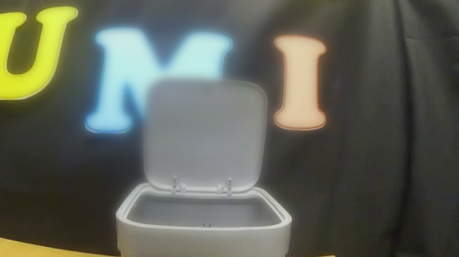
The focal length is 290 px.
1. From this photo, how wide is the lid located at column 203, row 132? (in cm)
19.4
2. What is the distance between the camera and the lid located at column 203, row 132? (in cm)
45.0
